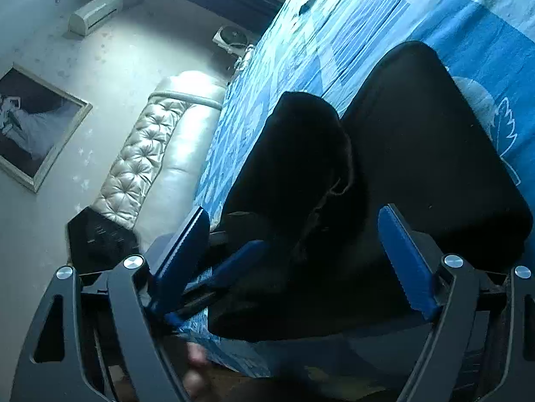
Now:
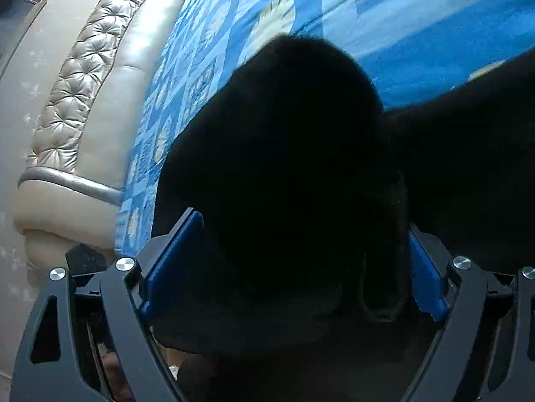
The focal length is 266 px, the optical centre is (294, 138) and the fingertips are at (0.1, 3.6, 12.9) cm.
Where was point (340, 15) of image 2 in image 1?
[332, 90]
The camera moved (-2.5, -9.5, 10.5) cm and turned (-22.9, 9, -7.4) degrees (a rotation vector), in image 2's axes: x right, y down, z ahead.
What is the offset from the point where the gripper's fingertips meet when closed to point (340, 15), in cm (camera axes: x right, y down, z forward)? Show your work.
In image 1: (332, 90)
Lens distortion: too large to triangulate
Depth by eye ≈ 22.7 cm
Right of the camera ≈ 4.3 cm
Down from the camera ≈ -11.5 cm
Offset = (right, down, depth) − fingertips = (4.3, -11.5, 22.7) − (0.1, 3.6, 12.9) = (4.2, -15.1, 9.8) cm
Between the fingers? no
